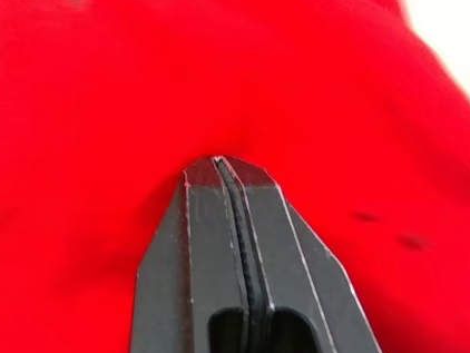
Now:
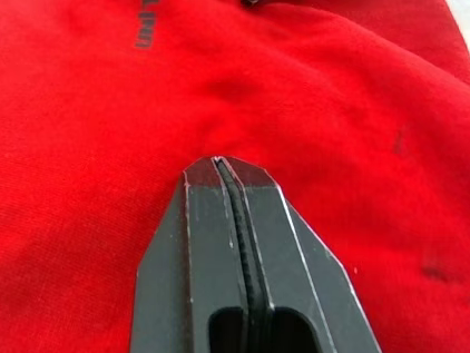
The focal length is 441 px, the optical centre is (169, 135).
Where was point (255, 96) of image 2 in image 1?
[206, 66]
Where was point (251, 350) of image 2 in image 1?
on the gripper
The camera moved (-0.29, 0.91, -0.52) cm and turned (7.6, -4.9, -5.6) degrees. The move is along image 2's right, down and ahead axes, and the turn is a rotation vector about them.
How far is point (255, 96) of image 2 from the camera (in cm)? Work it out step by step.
Match in image 1: (206, 66)
Lens distortion: small
Corrected for the turn = (206, 66) rotated by (-7.6, 4.9, 5.6) degrees = (247, 130)
Disparity in y = 130 - 96 = 34 px
Pixels from centre = 130 - 135 = -5 px
Depth = (focal length * move down - pixels from centre * move ahead) / disparity = (441 * 0.91 - (-5) * (-0.52)) / 34 = (401.31 - 2.6) / 34 = 398.71 / 34 = 11.7 cm
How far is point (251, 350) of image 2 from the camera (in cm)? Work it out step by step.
Match in image 1: it moves with the camera, so can't triangulate
Depth ~ 5.7 cm
